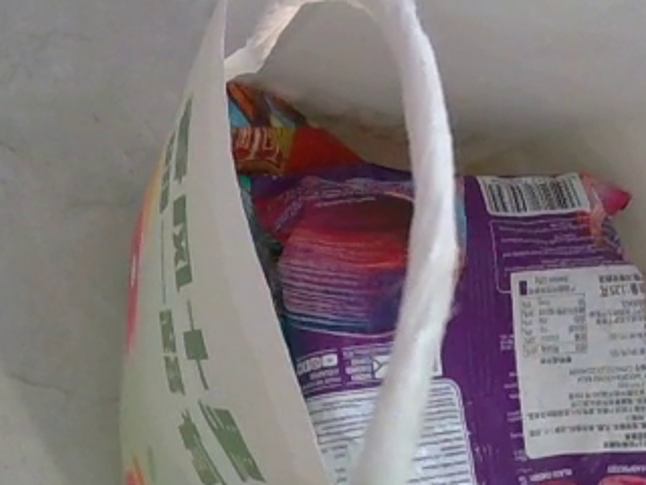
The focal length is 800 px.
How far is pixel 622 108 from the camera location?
0.821 ft

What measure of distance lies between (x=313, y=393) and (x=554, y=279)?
0.269 ft

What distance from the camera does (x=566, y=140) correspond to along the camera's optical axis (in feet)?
0.926

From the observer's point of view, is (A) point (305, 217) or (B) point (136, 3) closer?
(A) point (305, 217)

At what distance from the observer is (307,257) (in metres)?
0.247

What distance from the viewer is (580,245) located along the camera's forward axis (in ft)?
0.815

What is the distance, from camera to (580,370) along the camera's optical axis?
243 mm

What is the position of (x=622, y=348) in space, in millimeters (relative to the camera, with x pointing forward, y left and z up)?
(243, -94, -33)

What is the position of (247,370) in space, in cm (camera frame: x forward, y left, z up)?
(12.3, 1.2, -2.0)

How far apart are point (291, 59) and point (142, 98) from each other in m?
0.152

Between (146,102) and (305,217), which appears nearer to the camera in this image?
(305,217)

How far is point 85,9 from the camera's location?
38.4 cm

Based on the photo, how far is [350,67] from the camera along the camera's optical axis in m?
0.261

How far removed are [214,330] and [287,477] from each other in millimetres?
27

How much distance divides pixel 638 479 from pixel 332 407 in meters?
0.101

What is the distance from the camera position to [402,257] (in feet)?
0.800

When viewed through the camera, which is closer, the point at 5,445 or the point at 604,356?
the point at 604,356
